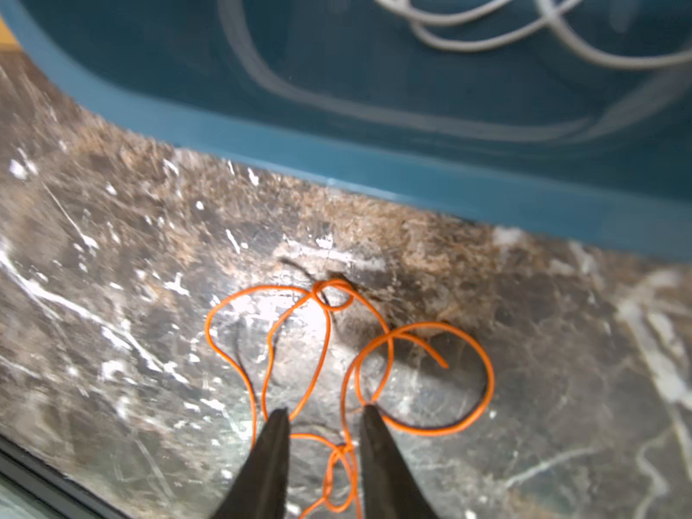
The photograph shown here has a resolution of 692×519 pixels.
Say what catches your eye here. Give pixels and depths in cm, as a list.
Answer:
- blue tray (314,152): 3.8 cm
- small knot (329,292): 11.7 cm

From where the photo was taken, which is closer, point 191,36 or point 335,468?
point 191,36

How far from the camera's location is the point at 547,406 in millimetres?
108

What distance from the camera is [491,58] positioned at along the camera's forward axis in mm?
82

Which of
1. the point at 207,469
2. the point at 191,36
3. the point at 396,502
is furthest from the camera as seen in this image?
the point at 207,469

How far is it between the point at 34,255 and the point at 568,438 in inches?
10.72

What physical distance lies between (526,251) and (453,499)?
0.103 meters

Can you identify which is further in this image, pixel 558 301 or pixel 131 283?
pixel 131 283

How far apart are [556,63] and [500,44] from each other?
0.015 m

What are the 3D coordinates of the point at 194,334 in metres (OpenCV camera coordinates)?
(-0.076, 0.035, 0.141)

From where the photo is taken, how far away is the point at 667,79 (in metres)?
0.074

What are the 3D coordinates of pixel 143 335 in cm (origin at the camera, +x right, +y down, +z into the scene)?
(-11.0, 3.9, 15.0)

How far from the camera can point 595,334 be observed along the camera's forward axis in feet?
0.322

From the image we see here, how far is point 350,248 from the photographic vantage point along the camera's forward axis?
110mm

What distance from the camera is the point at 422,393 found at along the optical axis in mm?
118

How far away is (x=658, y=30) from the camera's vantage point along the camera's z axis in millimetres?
73

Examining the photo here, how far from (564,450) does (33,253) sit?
10.78 inches

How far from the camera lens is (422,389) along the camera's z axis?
11.8 cm
